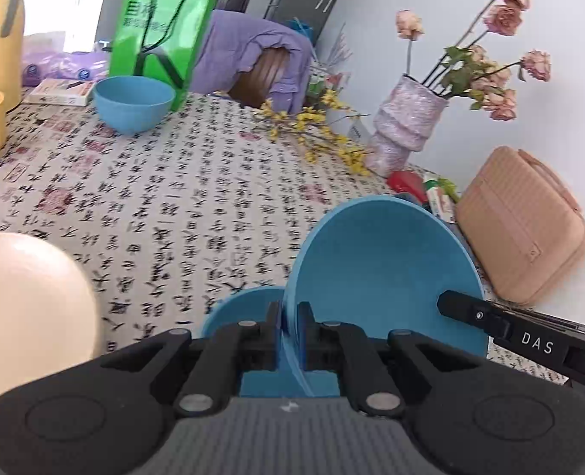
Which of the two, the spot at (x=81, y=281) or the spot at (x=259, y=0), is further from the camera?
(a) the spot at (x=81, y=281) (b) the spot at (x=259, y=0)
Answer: b
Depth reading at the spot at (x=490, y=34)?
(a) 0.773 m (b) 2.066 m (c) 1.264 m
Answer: a
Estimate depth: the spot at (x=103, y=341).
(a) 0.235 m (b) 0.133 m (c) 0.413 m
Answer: a
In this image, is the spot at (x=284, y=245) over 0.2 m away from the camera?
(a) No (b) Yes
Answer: b
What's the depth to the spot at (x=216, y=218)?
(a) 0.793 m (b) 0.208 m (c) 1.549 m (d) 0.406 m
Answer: d
